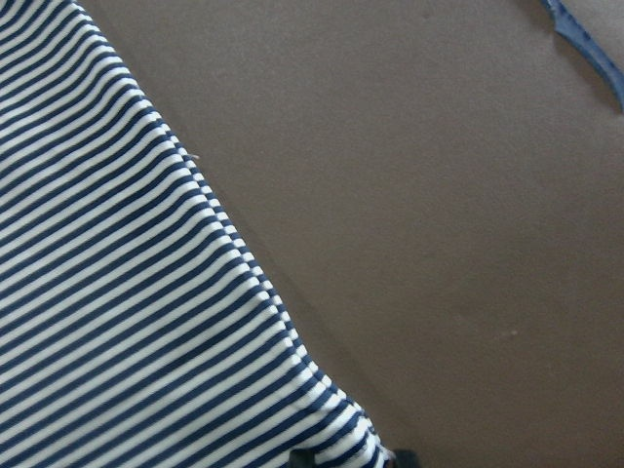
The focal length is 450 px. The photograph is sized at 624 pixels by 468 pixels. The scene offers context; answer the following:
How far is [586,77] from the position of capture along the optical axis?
0.576 ft

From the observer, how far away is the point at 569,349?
156mm

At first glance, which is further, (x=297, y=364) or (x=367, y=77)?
(x=367, y=77)

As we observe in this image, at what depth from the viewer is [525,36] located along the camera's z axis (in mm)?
181

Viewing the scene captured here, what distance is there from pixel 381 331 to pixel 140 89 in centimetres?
13.7

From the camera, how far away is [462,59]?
7.11 inches

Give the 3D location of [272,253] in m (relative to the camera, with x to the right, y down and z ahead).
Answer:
(-0.015, 0.008, 0.169)

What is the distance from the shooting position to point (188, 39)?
0.190 meters

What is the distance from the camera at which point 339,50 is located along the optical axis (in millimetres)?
185

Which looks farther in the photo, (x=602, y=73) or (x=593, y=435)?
(x=602, y=73)

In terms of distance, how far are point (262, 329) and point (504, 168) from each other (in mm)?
108

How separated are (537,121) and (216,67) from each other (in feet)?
0.424

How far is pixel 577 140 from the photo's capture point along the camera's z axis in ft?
0.560

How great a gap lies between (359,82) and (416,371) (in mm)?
113

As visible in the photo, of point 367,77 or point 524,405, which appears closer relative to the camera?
point 524,405

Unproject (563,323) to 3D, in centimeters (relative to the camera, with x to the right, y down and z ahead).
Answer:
(8.8, 3.2, 15.8)

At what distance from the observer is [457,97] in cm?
17.7

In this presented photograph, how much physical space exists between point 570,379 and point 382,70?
13.3cm

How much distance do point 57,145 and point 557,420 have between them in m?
0.210

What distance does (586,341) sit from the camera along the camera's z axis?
156mm

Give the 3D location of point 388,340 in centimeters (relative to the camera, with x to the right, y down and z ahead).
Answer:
(2.7, 3.8, 16.0)
